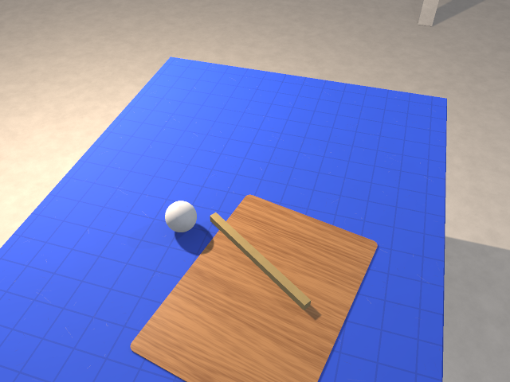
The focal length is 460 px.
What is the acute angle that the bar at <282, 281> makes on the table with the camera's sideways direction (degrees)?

50

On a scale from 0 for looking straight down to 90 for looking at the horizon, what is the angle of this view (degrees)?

46

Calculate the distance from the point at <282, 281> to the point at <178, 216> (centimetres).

21

